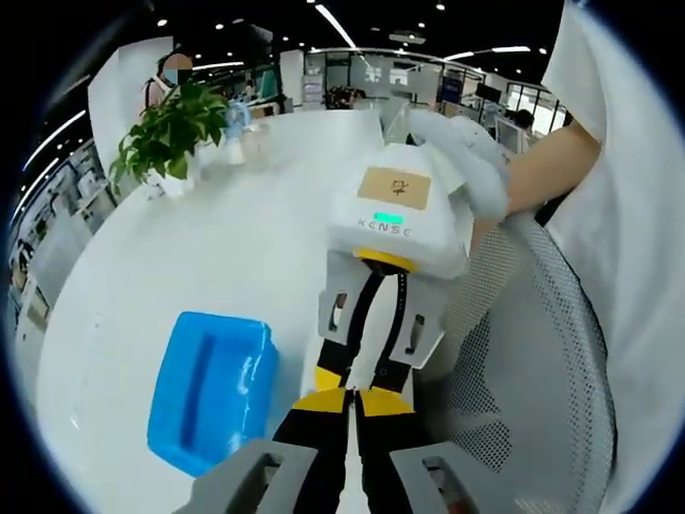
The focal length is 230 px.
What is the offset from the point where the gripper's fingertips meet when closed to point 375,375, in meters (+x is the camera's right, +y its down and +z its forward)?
(0.010, 0.008, 0.031)

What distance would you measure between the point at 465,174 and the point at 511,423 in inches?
9.23

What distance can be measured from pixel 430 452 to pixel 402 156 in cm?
10.5

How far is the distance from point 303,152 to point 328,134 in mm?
231

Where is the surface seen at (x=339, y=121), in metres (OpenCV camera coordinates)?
(-0.078, -0.794, 0.942)

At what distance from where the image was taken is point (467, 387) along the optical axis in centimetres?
21.3

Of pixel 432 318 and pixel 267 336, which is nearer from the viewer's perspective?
pixel 432 318

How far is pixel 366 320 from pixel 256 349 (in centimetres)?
13.6

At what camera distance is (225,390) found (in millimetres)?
203

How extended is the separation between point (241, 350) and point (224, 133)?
63.8 cm

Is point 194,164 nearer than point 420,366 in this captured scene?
No

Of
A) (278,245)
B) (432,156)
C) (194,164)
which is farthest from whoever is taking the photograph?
(194,164)

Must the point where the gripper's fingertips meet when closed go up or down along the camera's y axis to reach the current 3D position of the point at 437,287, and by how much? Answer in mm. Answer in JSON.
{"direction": "up", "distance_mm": 53}

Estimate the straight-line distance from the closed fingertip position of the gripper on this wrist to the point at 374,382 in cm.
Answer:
3.5

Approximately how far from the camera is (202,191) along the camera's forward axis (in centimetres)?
49.1

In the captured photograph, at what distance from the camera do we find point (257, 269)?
317 mm

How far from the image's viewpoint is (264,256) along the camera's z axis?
0.334 meters

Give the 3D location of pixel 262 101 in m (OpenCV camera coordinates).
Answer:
(-0.678, -1.302, 1.173)

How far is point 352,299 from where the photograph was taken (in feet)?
0.489

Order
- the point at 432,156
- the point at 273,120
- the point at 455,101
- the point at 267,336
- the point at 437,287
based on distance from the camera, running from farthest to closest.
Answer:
the point at 455,101
the point at 273,120
the point at 267,336
the point at 437,287
the point at 432,156

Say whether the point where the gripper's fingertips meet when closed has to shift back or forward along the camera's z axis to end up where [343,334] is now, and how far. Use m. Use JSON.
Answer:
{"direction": "forward", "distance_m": 0.036}

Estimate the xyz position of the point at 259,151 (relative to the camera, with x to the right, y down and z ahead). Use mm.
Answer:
(-247, -329, 480)

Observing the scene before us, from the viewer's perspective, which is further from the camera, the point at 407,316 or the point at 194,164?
the point at 194,164

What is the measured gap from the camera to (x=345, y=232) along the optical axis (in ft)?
0.269

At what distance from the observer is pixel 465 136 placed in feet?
0.214

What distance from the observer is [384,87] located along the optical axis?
148.11 inches

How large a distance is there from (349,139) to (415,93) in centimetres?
511.7
